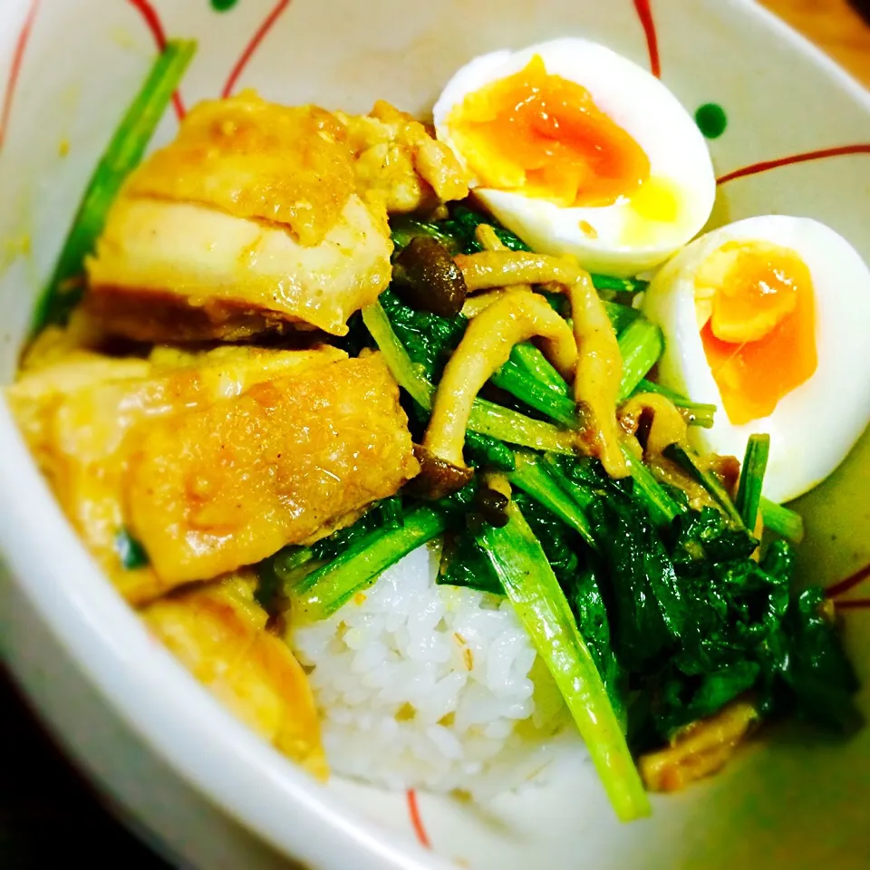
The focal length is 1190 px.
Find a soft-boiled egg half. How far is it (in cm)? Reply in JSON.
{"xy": [581, 152], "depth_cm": 25.5}
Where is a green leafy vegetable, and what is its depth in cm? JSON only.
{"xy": [565, 657], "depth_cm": 22.0}
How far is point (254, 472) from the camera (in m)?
0.180
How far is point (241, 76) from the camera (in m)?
0.210
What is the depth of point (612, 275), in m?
0.258
